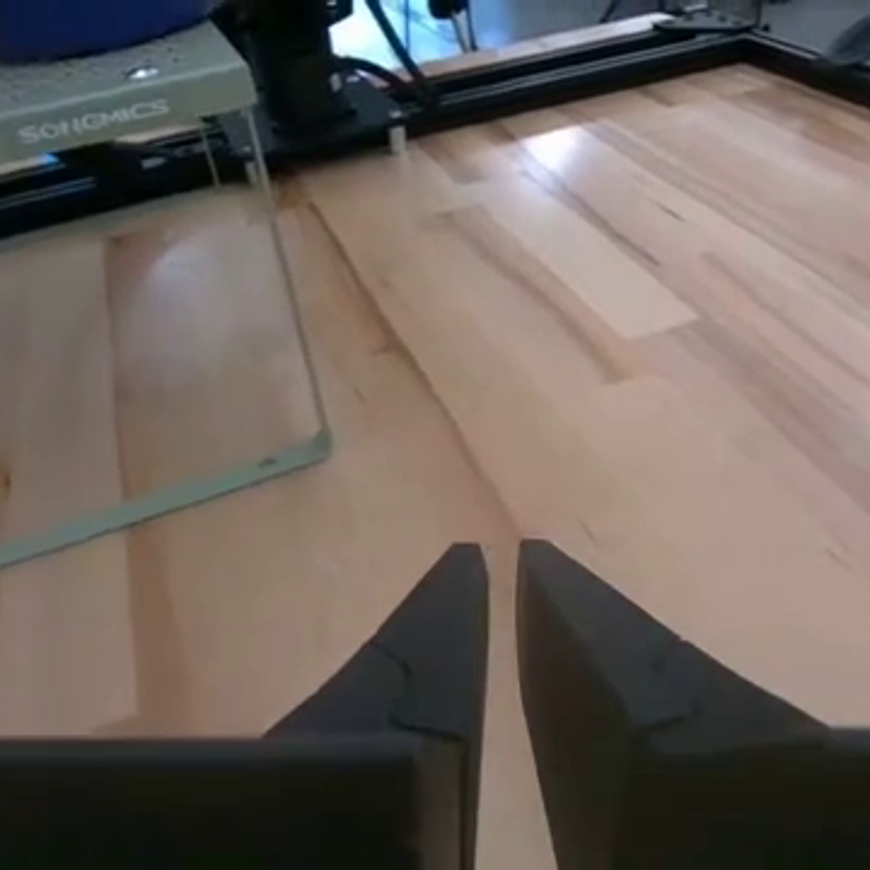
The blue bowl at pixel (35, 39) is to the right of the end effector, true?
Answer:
no
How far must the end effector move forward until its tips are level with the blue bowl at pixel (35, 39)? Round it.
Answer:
approximately 7 in
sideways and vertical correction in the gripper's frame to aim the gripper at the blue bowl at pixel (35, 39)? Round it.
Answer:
left: 5 in and up: 4 in
